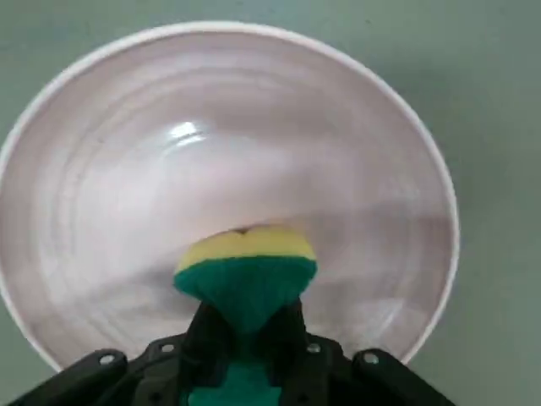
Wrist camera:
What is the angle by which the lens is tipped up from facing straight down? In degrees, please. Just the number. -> 19
